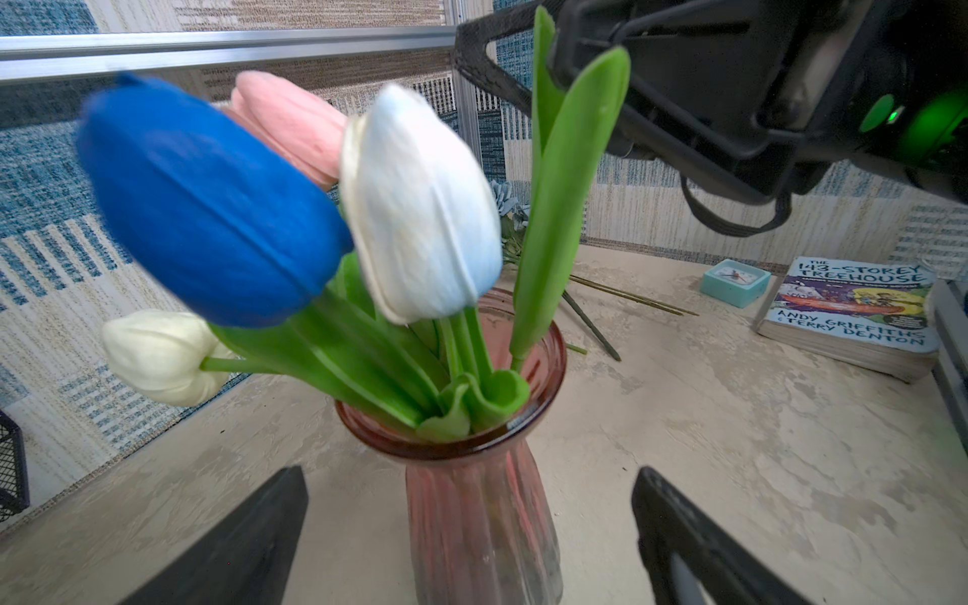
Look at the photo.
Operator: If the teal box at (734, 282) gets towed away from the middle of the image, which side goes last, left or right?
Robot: left
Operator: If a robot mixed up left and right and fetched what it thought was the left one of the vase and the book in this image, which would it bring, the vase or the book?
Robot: the book
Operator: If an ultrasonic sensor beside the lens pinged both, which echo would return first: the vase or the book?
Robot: the vase
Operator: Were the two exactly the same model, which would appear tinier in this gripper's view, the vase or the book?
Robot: the book
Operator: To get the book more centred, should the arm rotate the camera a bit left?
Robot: no
